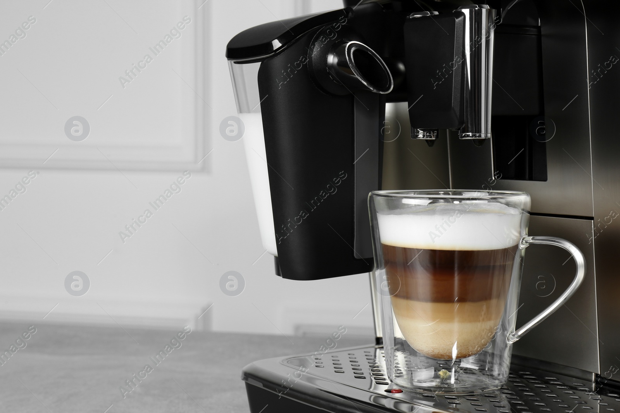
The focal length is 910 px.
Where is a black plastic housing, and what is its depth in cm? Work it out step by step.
Position in the image: (318, 165)
Edges: (303, 35), (331, 276)
Apparent span = √((331 − 303)² + (276 − 35)²) = 243 px
Real span ≈ 14.0 cm
Distance = focal length × real span ÷ apparent span = 910 × 14.0 ÷ 243 = 52.4 cm
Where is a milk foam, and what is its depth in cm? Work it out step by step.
Position in the image: (452, 227)
Edges: (379, 228), (520, 225)
Apparent span = √((520 − 379)² + (228 − 225)²) = 141 px
Real span ≈ 7.5 cm
Distance = focal length × real span ÷ apparent span = 910 × 7.5 ÷ 141 = 48.4 cm
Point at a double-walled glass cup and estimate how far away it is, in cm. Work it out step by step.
Position in the image: (452, 285)
Edges: (449, 393), (458, 190)
Apparent span = √((458 − 449)² + (393 − 190)²) = 203 px
Real span ≈ 10.9 cm
Distance = focal length × real span ÷ apparent span = 910 × 10.9 ÷ 203 = 48.9 cm
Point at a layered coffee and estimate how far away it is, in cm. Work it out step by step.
Position in the image: (449, 273)
Edges: (438, 358), (459, 204)
Apparent span = √((459 − 438)² + (358 − 204)²) = 155 px
Real span ≈ 8.3 cm
Distance = focal length × real span ÷ apparent span = 910 × 8.3 ÷ 155 = 48.7 cm
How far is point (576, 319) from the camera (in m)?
0.523
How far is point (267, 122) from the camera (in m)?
0.523
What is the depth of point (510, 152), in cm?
54.6
